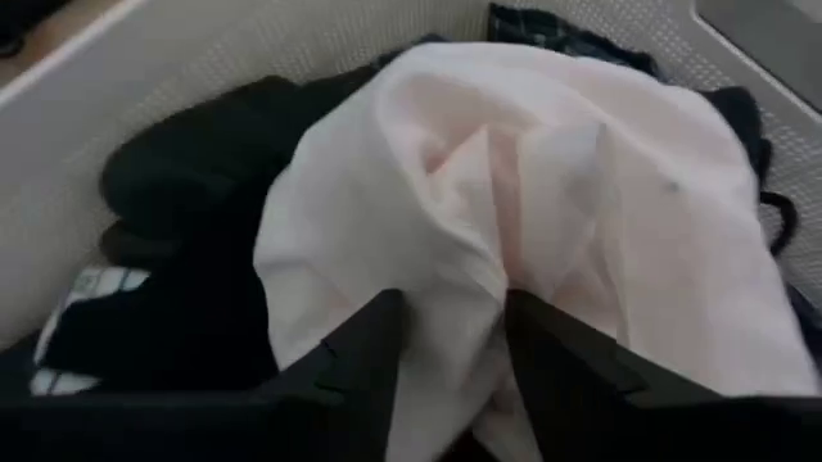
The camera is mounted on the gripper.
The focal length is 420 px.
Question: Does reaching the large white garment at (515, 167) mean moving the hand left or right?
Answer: Right.

